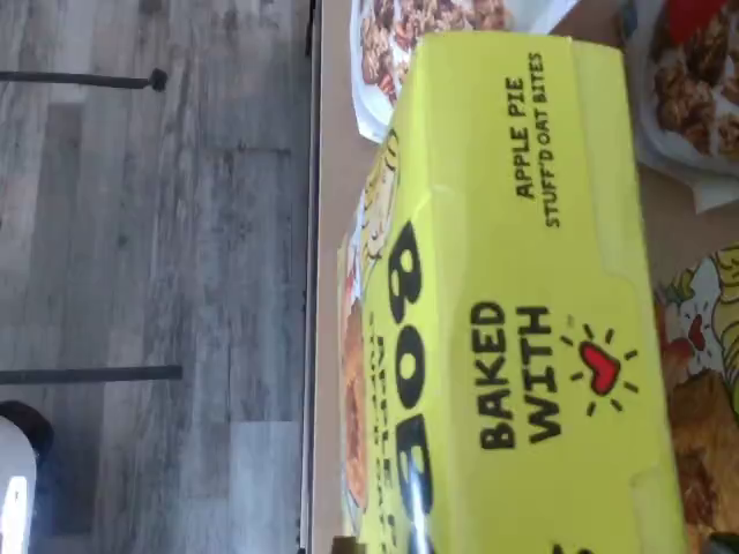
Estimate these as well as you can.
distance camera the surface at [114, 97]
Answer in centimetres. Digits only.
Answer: 108.6
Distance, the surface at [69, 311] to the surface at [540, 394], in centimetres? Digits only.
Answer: 97.1
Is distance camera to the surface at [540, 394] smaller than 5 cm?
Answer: no
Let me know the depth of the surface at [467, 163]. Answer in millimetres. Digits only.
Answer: 146
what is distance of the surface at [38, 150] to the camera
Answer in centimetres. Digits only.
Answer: 104.9
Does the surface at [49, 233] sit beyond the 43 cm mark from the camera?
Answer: yes
